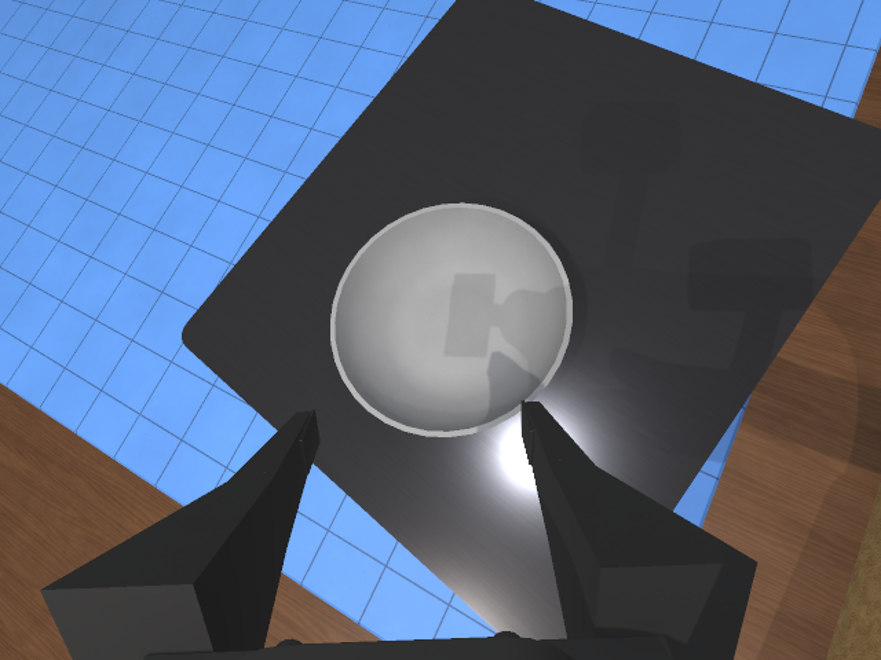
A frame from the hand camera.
> how to center the jaws on point <395, 238>? left or right, up or down, how much
[millimeters]
left 20 millimetres; up 15 millimetres
> how to center the jaws on point <731, 275>? left or right, up or down, how much
[millimeters]
right 176 millimetres; up 1 millimetre
> The bowl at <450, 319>, left or right of the fingertips, and how much, in millimeters?
right 14 millimetres
> Estimate depth: the bowl. [millimeters]
331 millimetres
